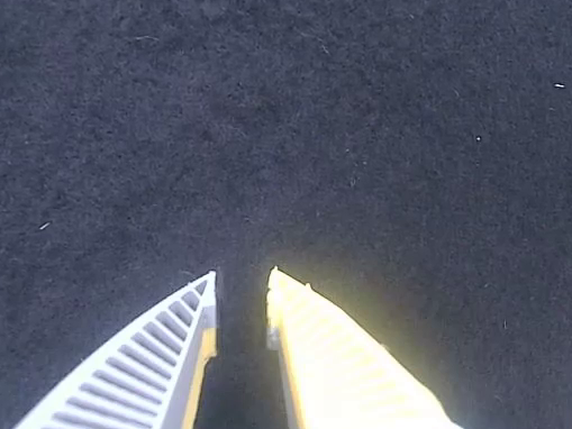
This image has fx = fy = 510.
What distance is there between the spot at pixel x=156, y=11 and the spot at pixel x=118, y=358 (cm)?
My estimate is 12.1 cm.
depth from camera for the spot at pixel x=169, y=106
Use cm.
I'd say 16.8 cm.
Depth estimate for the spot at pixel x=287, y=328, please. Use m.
Roughly 0.115 m from the viewpoint.
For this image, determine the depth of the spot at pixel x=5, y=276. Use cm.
14.3 cm from the camera.
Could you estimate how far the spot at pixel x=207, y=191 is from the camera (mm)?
About 167 mm.
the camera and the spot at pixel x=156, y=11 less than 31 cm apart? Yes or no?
yes
